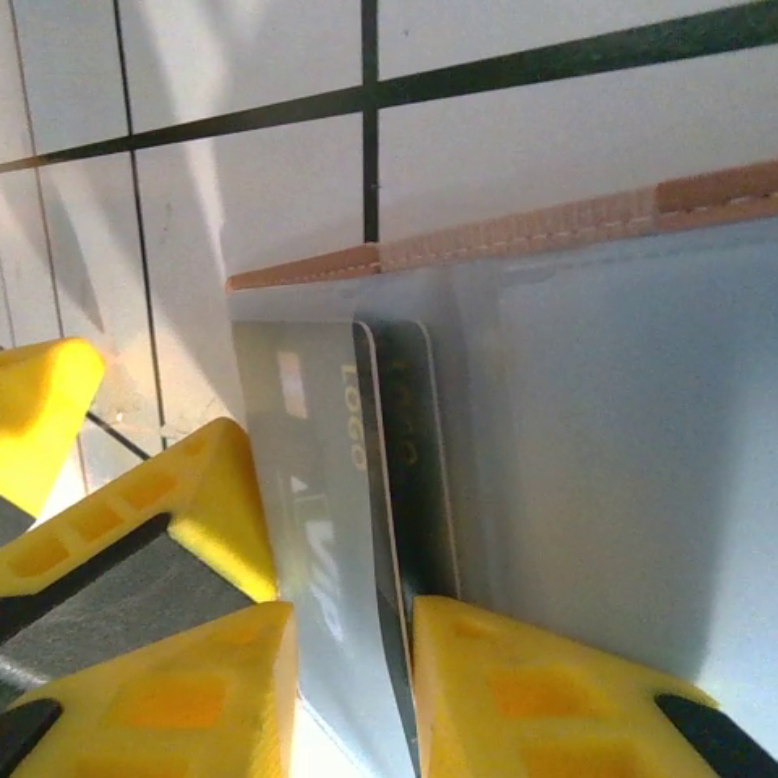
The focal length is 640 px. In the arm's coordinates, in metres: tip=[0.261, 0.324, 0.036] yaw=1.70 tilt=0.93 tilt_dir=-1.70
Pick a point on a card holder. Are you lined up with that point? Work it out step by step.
Card holder: at (629, 456)
Going straight down, the gripper lands at: (388, 613)
Offset right in the image ≈ 0.031 m
Offset up in the image ≈ 0.032 m
Image right, in the arm's axes = (cos(yaw), sin(yaw)) = (cos(1.70), sin(1.70)) = (-0.129, 0.992)
Image up, in the arm's axes = (-sin(yaw), cos(yaw)) = (-0.992, -0.129)
Move = offset right × image right + offset up × image up = 0.031 × (-0.129, 0.992) + 0.032 × (-0.992, -0.129) = (-0.036, 0.027) m
Goal = tip + move = (0.261, 0.324) + (-0.036, 0.027) = (0.225, 0.351) m
Distance to move = √((-0.036)² + 0.027²) = 0.045 m
Lined up (within 0.02 m)? 0.045 ≥ 0.02, so no
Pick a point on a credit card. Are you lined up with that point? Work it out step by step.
Credit card: at (402, 456)
Going straight down, the gripper lands at: (388, 613)
Offset right in the image ≈ 0.000 m
Offset up in the image ≈ 0.025 m
Image right, in the arm's axes = (cos(yaw), sin(yaw)) = (cos(1.70), sin(1.70)) = (-0.129, 0.992)
Image up, in the arm's axes = (-sin(yaw), cos(yaw)) = (-0.992, -0.129)
Move = offset right × image right + offset up × image up = 0.000 × (-0.129, 0.992) + 0.025 × (-0.992, -0.129) = (-0.025, -0.003) m
Goal = tip + move = (0.261, 0.324) + (-0.025, -0.003) = (0.236, 0.321) m
Distance to move = √((-0.025)² + (-0.003)²) = 0.025 m
Lined up (within 0.02 m)? 0.025 ≥ 0.02, so no
